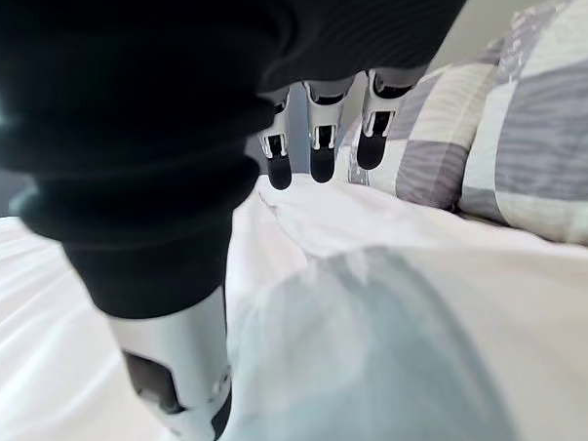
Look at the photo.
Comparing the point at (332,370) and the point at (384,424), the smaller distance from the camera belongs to the point at (384,424).
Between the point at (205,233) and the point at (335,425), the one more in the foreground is the point at (205,233).
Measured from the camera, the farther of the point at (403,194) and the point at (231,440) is the point at (403,194).
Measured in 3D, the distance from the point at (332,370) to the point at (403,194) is 44 centimetres.
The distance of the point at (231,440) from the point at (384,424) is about 6 centimetres.
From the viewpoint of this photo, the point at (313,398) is 14 centimetres away.
